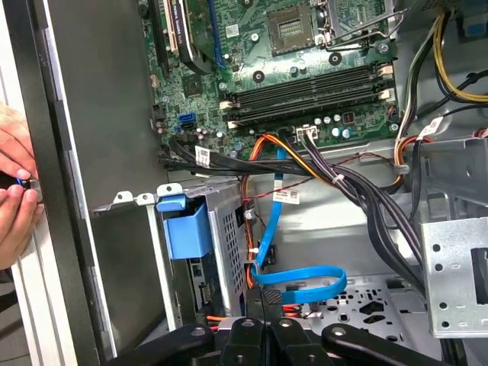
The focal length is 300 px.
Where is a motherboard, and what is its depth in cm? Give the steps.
Pixel: (242, 69)
Edges: (150, 79), (393, 79)
Size in pixels = 393 - 150 = 243 px
Actual size ~ 24.4 cm
Depth = focal length * actual size / size in pixels = 300 * 24.4 / 243 = 30.1 cm
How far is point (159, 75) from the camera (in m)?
0.332
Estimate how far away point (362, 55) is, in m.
0.280
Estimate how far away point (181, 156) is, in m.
0.272
